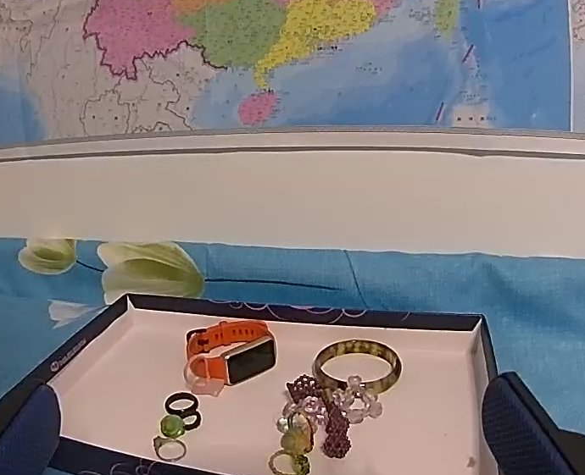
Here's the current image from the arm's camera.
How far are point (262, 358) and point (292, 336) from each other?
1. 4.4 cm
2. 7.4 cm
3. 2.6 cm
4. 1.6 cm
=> 1.
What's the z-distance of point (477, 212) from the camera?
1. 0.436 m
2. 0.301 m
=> 1.
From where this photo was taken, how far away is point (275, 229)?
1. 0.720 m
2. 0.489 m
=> 2.
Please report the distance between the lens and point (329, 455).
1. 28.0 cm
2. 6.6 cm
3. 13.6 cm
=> 1.
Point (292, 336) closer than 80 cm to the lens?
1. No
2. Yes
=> 2.
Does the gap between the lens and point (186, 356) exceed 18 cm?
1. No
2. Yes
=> 2.
